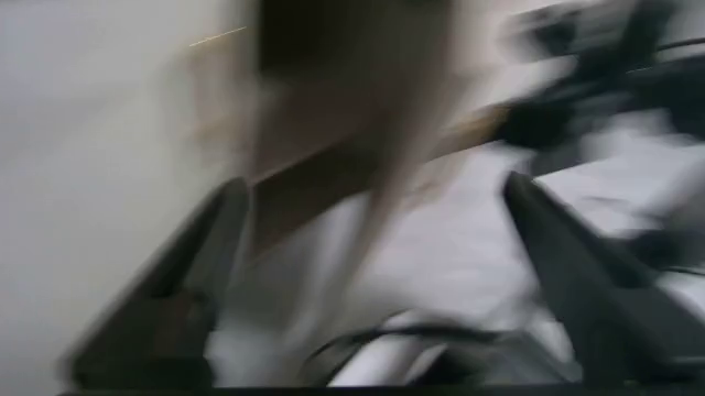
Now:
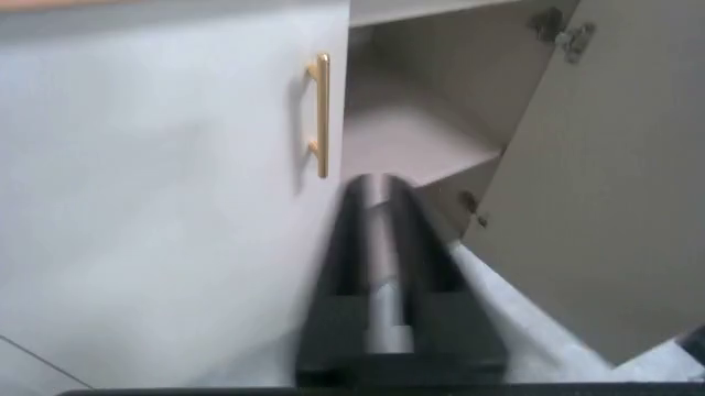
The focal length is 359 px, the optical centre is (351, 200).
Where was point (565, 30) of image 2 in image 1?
out of view
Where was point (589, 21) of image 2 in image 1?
out of view
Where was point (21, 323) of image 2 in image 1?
out of view
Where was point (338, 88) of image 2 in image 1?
[243, 52]
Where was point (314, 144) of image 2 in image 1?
[220, 114]
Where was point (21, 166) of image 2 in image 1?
out of view
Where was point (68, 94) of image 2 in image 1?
out of view
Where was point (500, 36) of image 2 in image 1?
out of view
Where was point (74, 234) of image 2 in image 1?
out of view
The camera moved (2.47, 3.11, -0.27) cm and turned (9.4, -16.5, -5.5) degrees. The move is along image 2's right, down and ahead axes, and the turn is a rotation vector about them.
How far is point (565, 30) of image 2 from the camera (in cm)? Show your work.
In image 1: out of view, so can't triangulate
Estimated depth ≈ 52.2 cm
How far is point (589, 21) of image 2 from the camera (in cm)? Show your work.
In image 1: out of view, so can't triangulate
Estimated depth ≈ 49.4 cm
